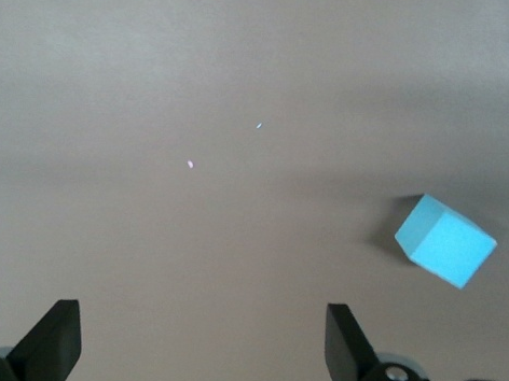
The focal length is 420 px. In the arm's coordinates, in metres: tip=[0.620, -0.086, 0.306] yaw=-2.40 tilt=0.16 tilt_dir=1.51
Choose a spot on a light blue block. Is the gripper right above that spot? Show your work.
Light blue block: pixel (438, 238)
Spot straight below the gripper: (253, 166)
Gap right in the image ≈ 0.184 m
Gap up in the image ≈ -0.058 m
Image right, in the arm's axes = (cos(yaw), sin(yaw)) = (cos(-2.40), sin(-2.40)) = (-0.737, -0.675)
Image up, in the arm's axes = (-sin(yaw), cos(yaw)) = (0.675, -0.737)
Move = gap right · image right + gap up · image up = 0.184 · (-0.737, -0.675) + (-0.058) · (0.675, -0.737) = (-0.175, -0.081) m
New position = tip + move = (0.620, -0.086) + (-0.175, -0.081) = (0.445, -0.167) m
Length of the move = √((-0.175)² + (-0.081)²) = 0.193 m
Lined up (within 0.02 m)? 0.193 ≥ 0.02, so no
